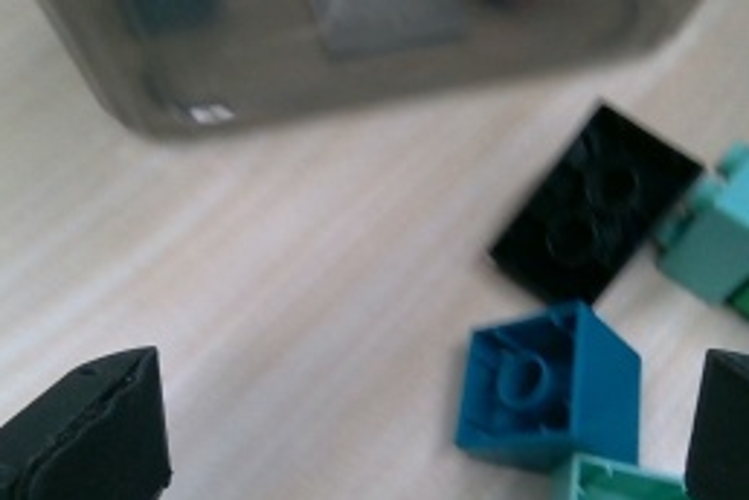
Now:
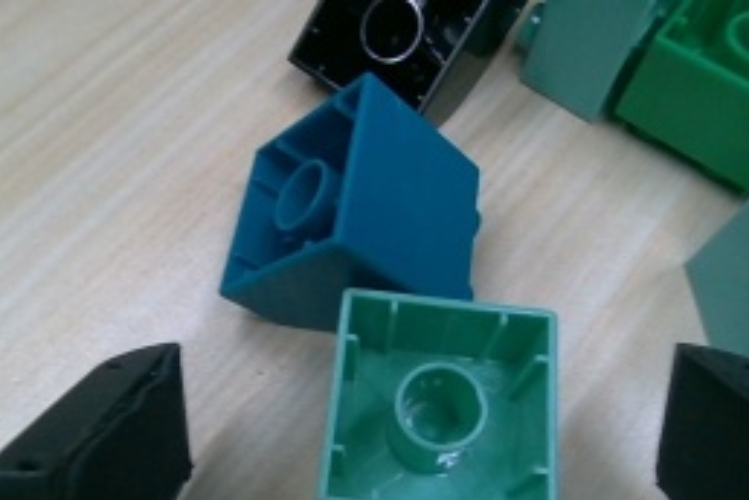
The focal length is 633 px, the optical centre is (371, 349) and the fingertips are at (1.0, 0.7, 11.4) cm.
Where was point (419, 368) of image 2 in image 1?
out of view
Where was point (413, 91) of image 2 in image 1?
[589, 289]
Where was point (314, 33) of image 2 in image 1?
[511, 237]
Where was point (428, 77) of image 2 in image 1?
[601, 280]
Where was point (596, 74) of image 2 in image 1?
[722, 278]
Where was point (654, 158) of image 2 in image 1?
out of view
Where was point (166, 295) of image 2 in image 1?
[403, 436]
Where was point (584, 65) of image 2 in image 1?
[714, 271]
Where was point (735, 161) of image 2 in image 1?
out of view
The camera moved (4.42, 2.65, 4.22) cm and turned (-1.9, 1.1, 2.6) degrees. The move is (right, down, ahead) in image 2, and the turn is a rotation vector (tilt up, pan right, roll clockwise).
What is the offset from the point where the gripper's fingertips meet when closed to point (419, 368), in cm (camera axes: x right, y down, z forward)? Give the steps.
Same point in image 1: out of view, so can't triangulate
Estimated depth ≈ 8.6 cm
Right of the camera = (x - centre x) · depth / focal length = (419 - 371) · 8.6 / 633 = 0.7 cm
Down from the camera = (y - centre y) · depth / focal length = (368 - 349) · 8.6 / 633 = 0.3 cm
Offset = (right, down, depth) - fingertips = (0.7, 0.3, 8.6) - (1.0, 0.7, 11.4) = (-0.3, -0.4, -2.8) cm
Would closing now pinch that exact spot? maybe
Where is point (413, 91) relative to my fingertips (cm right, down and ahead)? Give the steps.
Same point in image 1: (589, 289)
Lens distortion: small
Without the rotation = (589, 289) rotated by (1.9, -1.1, -2.6) degrees = (573, 259)
Parallax in y = 259 - 91 = 168 px
Pixels from centre = 259 - 349 = -90 px
Depth = (focal length · move down - pixels from centre · move ahead) / parallax = (633 · 2.65 - (-90) · 4.22) / 168 = (1677.45 - (-379.8)) / 168 = 2057.25 / 168 = 12.2 cm
Right of the camera = (x - centre x) · depth / focal length = (413 - 371) · 12.2 / 633 = 0.8 cm
Down from the camera = (y - centre y) · depth / focal length = (91 - 349) · 12.2 / 633 = -5.0 cm
Offset = (right, down, depth) - fingertips = (0.8, -5.0, 12.2) - (1.0, 0.7, 11.4) = (-0.2, -5.7, 0.8) cm
Would closing now pinch that exact spot? no
